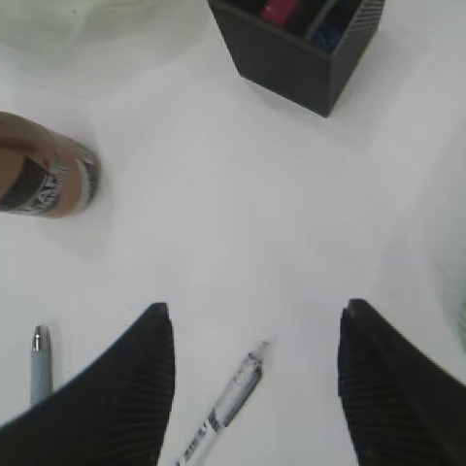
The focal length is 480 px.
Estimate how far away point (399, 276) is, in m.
0.308
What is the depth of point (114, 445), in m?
0.068
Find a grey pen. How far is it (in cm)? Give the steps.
Pixel: (228, 402)
Endpoints: (217, 400), (237, 413)
Apparent span = √((237 − 217)² + (413 − 400)²) = 24 px
Real span ≈ 1.5 cm
Depth = focal length × real span ÷ apparent span = 480 × 1.5 ÷ 24 = 30.0 cm
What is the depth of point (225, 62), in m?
0.329
